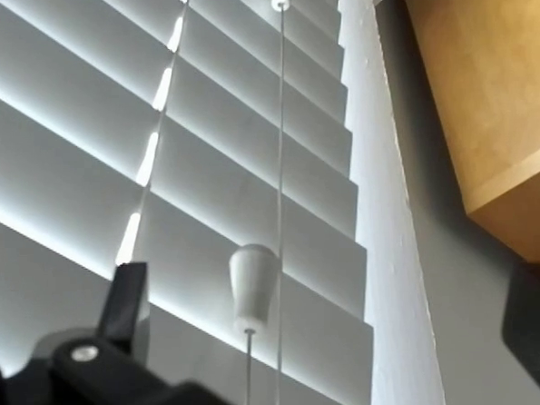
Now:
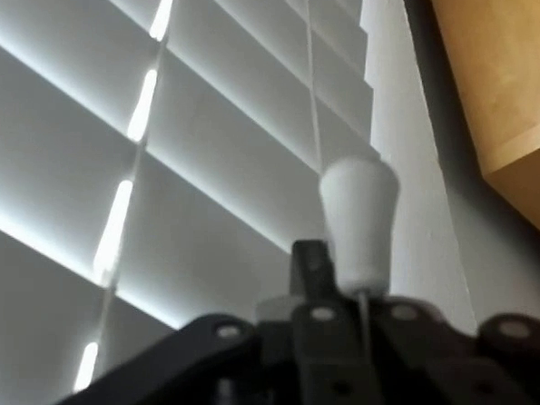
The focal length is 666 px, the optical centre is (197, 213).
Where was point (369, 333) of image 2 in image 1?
on the gripper
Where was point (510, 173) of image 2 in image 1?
[491, 211]
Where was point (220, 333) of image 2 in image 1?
on the gripper
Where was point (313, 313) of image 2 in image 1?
on the gripper
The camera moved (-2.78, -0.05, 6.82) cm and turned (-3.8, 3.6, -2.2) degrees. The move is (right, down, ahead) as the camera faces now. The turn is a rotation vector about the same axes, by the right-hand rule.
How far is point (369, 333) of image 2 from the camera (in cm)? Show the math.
Same point in image 1: it moves with the camera, so can't triangulate
Estimated depth ≈ 12.3 cm
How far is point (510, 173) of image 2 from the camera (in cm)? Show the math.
Same point in image 1: (491, 211)
Lens distortion: small
Corrected for the turn = (491, 211) rotated by (3.8, -3.6, 2.2) degrees = (443, 178)
Shift in x = 443 - 510 = -67 px
Pixels from centre = 443 - 197 = 246 px
Depth = (focal length × move right - pixels from centre × move ahead) / shift = (666 × (-2.78) - 246 × 6.82) / (-67) = (-1851.48 - 1677.72) / (-67) = -3529.2 / (-67) = 52.7 cm
